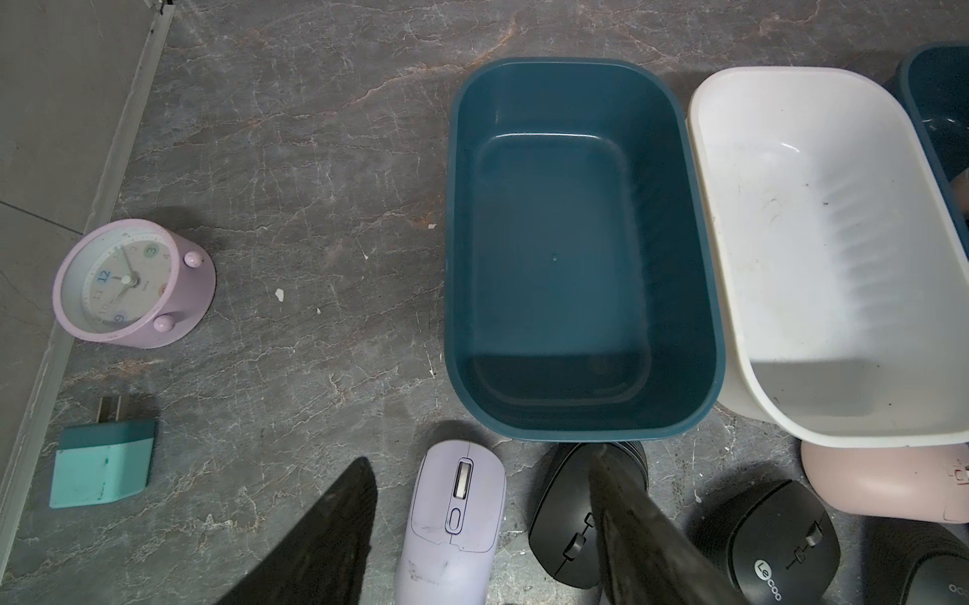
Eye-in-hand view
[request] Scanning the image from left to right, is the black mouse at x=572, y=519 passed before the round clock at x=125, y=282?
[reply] No
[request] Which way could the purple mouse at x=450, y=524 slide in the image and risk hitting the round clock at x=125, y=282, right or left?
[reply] Left
